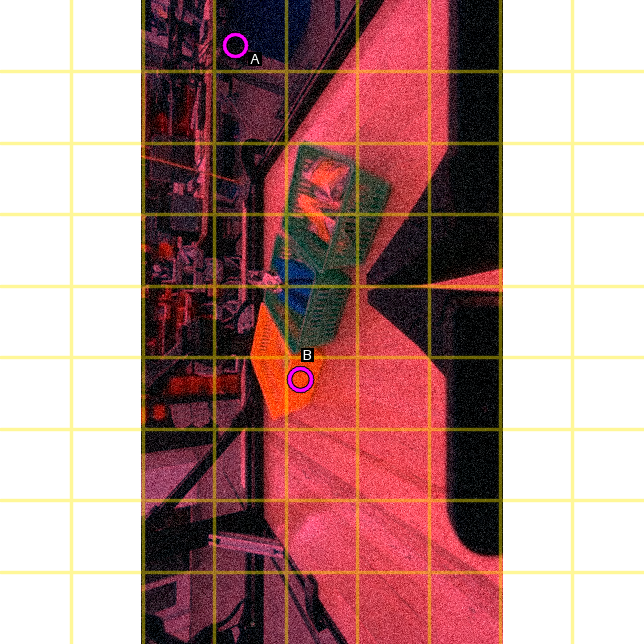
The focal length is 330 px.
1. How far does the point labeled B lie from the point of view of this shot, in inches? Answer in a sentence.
As far as I can tell, the point labeled B is 17.6 inches from the camera.
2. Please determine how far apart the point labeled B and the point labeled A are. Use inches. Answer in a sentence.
From the point labeled B to the point labeled A it is 126.9 inches.
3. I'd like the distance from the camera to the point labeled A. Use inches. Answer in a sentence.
From the viewpoint of this photo, the point labeled A is 102.6 inches away.
